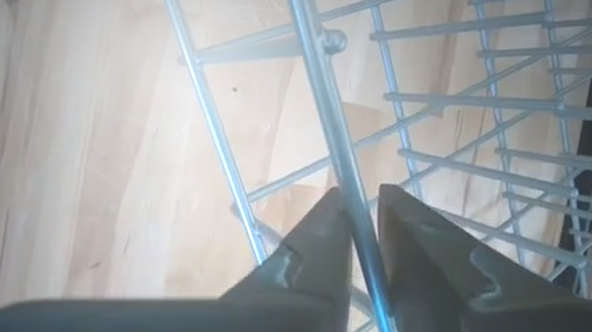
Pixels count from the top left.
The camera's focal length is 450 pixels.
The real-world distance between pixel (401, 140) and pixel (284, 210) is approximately 9.2 cm.
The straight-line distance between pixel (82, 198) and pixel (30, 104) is 4.6 cm.
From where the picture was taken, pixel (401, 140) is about 29.3 cm away.
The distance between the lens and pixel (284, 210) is 26.1 cm.
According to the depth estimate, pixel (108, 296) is 22.1 cm from the camera.
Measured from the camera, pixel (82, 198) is 20.8 cm away.
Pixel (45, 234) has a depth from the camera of 20.3 cm.
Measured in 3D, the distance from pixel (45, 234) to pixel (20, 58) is 7.6 cm.
